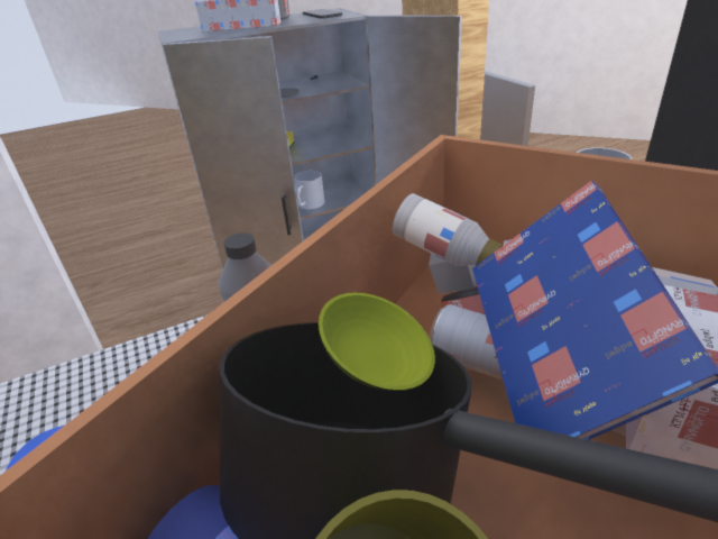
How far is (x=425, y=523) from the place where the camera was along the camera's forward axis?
0.231 m

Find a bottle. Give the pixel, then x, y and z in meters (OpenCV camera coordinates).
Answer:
(442, 231), at (0.081, -0.037, 0.486)

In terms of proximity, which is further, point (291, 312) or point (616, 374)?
point (291, 312)

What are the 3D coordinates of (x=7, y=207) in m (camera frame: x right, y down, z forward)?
(-0.890, -0.158, 1.263)

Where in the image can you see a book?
(586, 323)

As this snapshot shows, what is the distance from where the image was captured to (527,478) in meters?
0.422

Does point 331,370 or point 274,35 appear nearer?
point 331,370

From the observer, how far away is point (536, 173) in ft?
1.946

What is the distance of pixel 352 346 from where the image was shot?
15.15 inches

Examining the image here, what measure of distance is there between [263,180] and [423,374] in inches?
44.15

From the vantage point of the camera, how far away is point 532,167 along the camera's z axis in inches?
23.33

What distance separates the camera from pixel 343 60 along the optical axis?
160.5 cm

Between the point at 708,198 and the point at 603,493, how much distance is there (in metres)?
0.318

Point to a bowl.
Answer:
(376, 341)

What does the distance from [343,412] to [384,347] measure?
0.275 ft

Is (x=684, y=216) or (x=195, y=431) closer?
(x=195, y=431)

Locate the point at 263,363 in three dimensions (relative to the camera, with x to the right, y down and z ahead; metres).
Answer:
(-0.076, 0.074, 0.395)

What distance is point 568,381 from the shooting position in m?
0.344

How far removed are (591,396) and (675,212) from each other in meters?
0.314

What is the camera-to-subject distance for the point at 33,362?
148.8 centimetres

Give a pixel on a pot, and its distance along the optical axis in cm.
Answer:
(347,466), 26.7 cm
